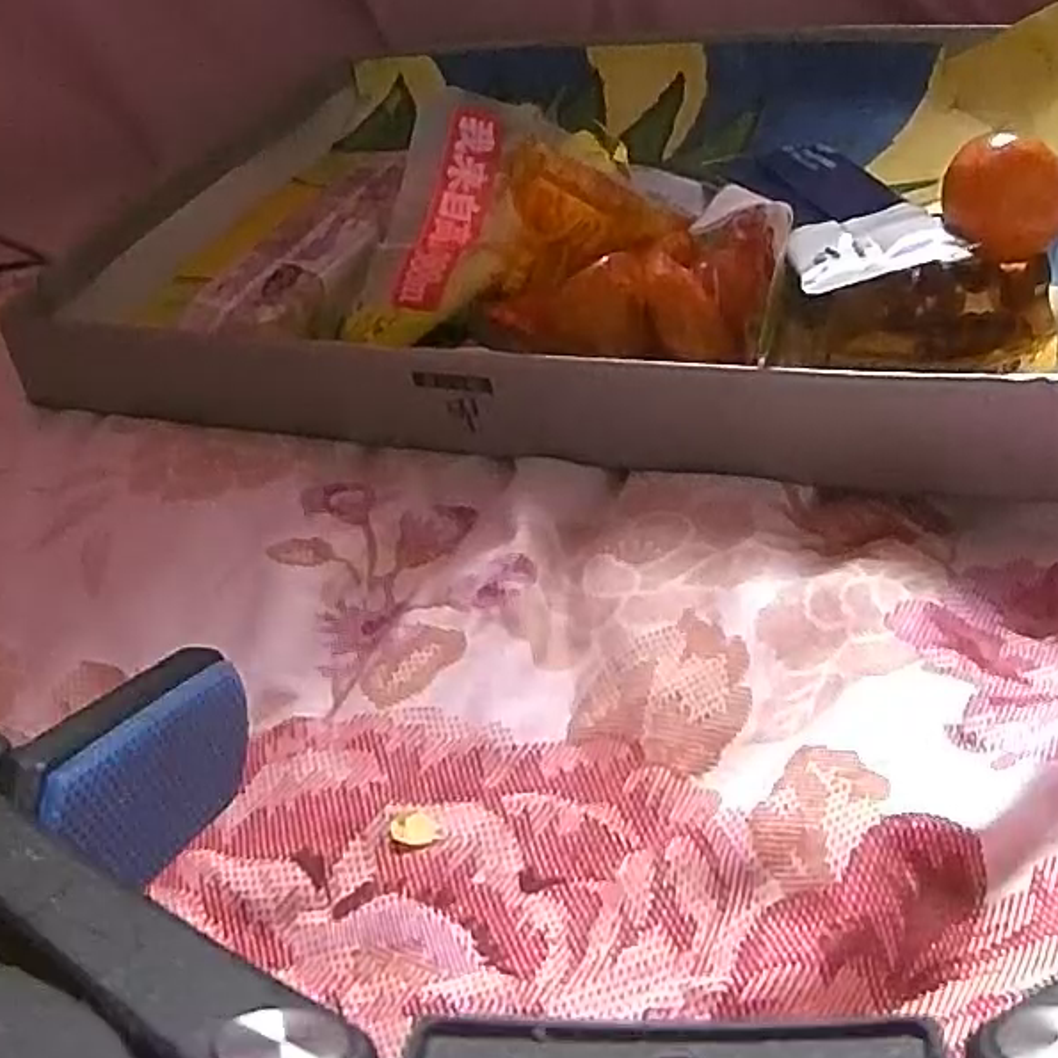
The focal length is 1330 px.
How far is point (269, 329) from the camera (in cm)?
38.7
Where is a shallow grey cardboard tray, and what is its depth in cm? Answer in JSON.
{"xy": [591, 399], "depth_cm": 33.8}
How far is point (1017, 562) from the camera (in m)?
0.308
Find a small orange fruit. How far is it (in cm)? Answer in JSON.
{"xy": [1005, 191], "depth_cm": 32.7}
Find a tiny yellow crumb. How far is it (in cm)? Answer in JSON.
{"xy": [411, 831], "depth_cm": 24.7}
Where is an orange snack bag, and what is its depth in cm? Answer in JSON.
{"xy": [591, 255], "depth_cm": 35.7}
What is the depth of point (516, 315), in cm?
35.8
